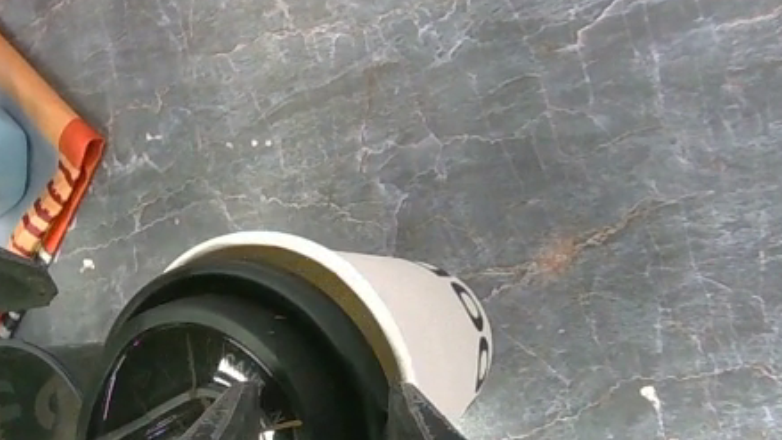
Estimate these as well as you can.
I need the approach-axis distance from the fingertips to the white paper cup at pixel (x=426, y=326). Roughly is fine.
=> 0.03 m
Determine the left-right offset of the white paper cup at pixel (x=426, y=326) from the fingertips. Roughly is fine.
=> right by 0.03 m
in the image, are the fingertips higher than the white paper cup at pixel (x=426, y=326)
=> no
